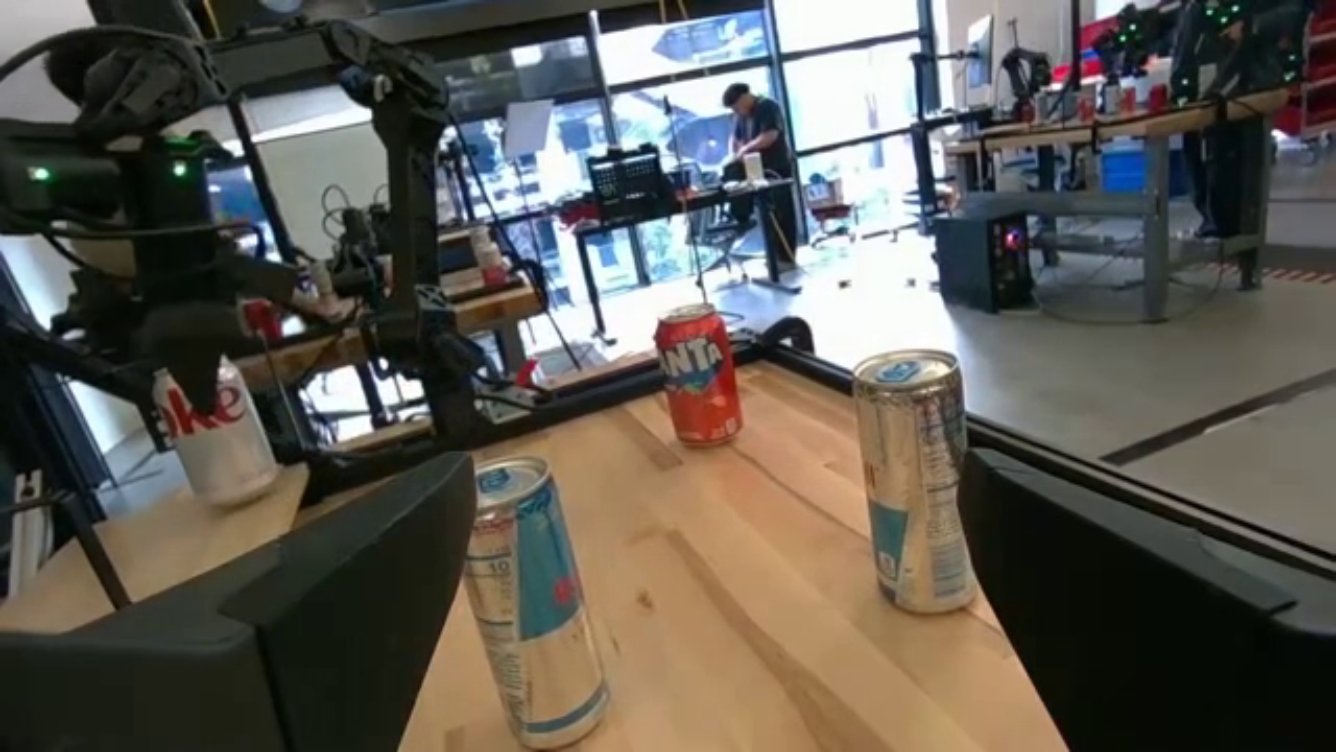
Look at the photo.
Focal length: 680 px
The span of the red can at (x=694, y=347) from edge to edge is 6.2 cm.
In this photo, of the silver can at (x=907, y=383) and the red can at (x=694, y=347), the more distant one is the red can.
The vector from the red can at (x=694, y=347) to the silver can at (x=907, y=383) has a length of 28.8 cm.
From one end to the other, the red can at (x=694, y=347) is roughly 12.6 cm.
